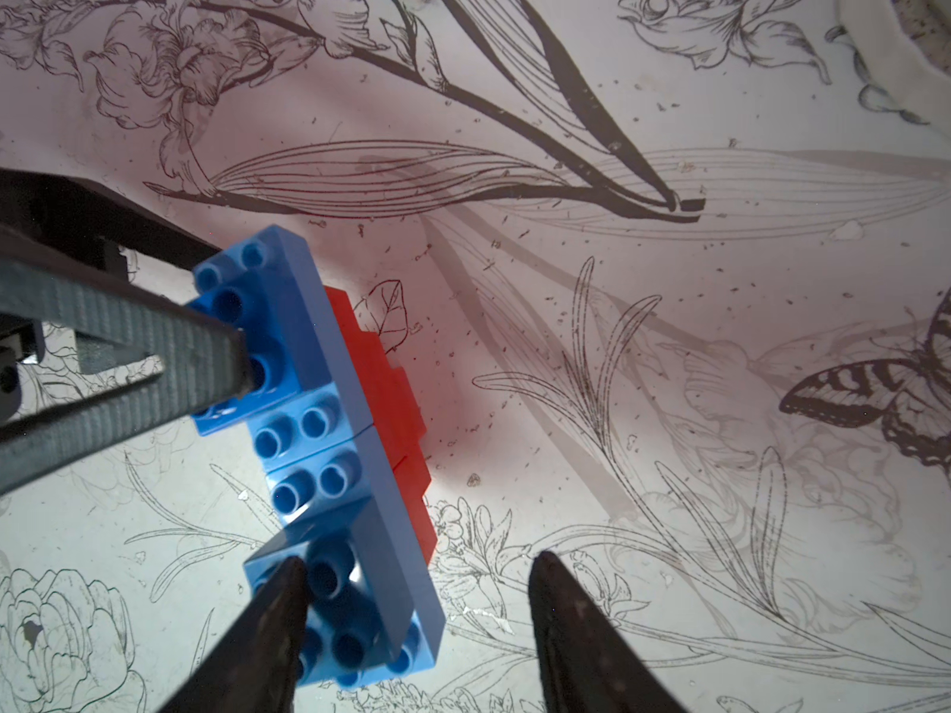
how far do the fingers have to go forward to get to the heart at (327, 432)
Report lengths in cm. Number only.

2.5

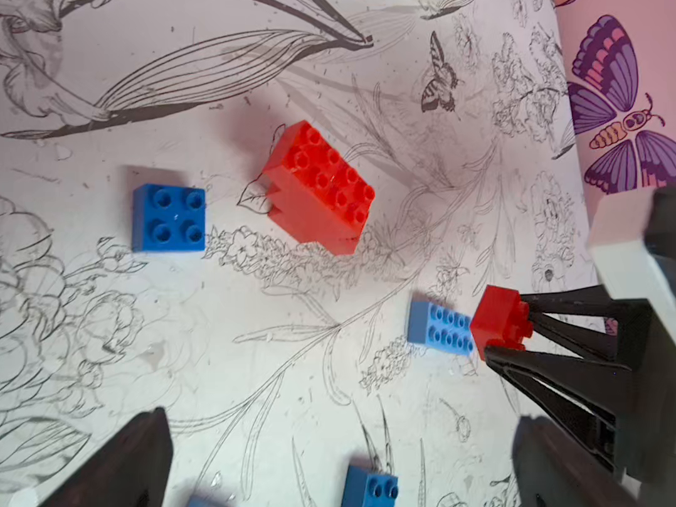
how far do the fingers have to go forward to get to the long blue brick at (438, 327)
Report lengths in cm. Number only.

20.4

